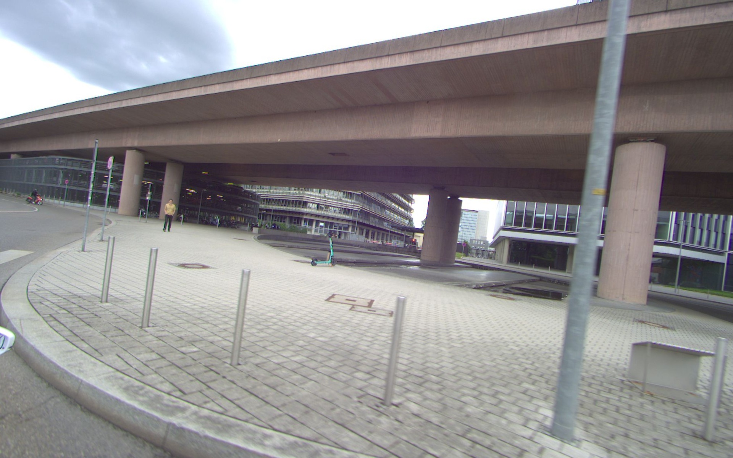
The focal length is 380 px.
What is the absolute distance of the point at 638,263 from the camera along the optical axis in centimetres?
1737

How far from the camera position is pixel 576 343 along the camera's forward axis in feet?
22.3

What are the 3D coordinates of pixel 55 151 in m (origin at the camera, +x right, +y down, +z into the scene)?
(-48.64, -13.17, 58.69)

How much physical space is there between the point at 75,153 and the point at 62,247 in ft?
199

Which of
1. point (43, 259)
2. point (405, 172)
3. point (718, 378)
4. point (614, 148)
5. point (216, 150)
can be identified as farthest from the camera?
point (405, 172)

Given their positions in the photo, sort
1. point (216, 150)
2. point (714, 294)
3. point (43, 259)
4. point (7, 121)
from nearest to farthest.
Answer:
point (43, 259)
point (216, 150)
point (714, 294)
point (7, 121)

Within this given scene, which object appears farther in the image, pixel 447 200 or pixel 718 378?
pixel 447 200

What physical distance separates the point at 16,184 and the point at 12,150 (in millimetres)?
12767

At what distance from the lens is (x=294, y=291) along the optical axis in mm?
8213

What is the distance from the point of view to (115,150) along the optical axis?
159 feet

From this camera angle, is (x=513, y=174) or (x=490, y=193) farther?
(x=490, y=193)

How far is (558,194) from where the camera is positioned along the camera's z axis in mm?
34727

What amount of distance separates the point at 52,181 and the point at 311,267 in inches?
2242

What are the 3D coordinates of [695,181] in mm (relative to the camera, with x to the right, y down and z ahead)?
(24452, -4124, 28189)

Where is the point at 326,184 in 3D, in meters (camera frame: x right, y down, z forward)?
(-5.54, -7.10, 50.22)

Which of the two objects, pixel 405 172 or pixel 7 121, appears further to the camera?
pixel 7 121

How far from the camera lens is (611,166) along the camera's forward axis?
3052mm

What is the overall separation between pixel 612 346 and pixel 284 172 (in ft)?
158

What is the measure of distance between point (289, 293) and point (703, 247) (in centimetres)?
6827

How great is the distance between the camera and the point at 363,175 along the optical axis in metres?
44.0

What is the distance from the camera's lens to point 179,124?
38558 millimetres

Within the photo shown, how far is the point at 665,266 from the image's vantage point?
5937cm

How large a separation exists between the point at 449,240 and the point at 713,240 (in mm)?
42123
